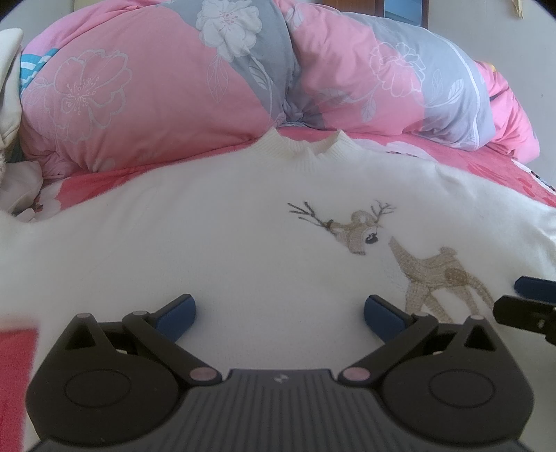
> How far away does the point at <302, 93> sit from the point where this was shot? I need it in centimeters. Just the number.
39.2
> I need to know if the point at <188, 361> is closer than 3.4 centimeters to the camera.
no
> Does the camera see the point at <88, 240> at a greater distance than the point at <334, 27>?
no
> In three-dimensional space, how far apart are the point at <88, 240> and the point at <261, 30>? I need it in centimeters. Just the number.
34.8
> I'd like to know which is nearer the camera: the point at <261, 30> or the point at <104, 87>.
point at <104, 87>
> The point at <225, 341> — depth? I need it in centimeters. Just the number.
12.5
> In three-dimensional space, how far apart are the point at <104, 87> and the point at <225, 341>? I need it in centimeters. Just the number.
32.1
